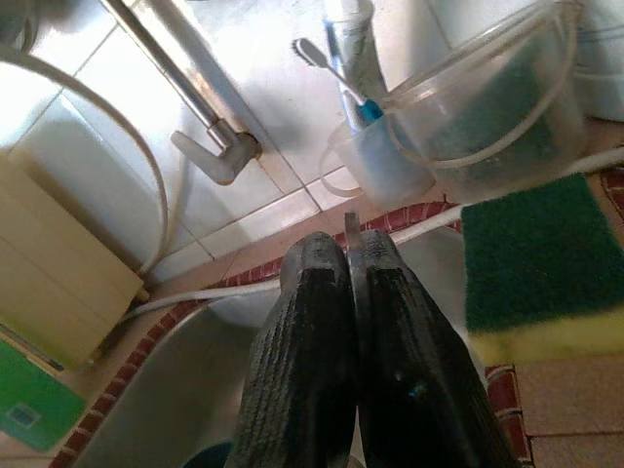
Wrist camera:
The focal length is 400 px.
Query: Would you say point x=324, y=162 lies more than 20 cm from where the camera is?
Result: yes
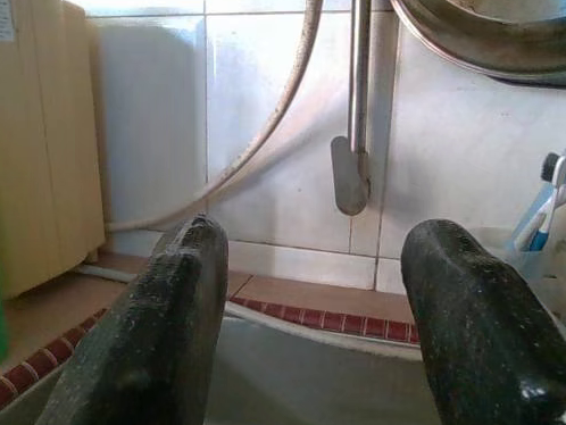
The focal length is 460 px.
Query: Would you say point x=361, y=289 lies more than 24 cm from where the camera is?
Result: yes
